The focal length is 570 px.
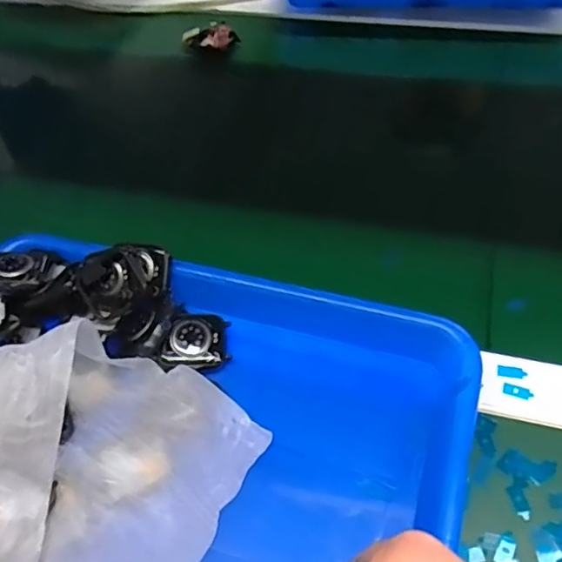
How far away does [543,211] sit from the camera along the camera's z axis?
2.509ft

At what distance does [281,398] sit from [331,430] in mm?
35

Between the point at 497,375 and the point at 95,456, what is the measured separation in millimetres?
237

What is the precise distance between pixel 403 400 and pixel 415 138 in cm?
80.4

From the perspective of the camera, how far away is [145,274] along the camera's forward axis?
0.365 m

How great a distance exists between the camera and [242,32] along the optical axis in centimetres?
60.2

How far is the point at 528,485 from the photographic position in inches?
11.97

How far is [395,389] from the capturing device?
0.335 m

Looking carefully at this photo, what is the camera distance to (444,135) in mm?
1024

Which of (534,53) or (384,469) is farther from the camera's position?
(534,53)

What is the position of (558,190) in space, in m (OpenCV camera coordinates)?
(0.363, -0.119, 0.749)

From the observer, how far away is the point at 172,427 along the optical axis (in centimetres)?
31.0

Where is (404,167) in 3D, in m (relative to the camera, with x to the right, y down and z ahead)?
(0.230, -0.211, 1.061)

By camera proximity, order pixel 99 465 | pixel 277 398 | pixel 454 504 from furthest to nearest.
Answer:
pixel 277 398 > pixel 99 465 > pixel 454 504

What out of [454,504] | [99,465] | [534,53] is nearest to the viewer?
[454,504]

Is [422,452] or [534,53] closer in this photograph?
[422,452]

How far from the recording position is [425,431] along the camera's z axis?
0.316 m

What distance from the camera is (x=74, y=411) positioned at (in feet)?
1.088

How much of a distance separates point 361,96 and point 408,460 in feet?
2.798

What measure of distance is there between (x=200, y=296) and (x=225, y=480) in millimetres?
140

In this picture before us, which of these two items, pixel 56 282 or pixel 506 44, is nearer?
pixel 56 282

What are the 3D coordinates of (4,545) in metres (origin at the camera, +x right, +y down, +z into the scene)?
(-0.129, 0.124, 0.268)

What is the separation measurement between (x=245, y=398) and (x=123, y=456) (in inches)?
3.06
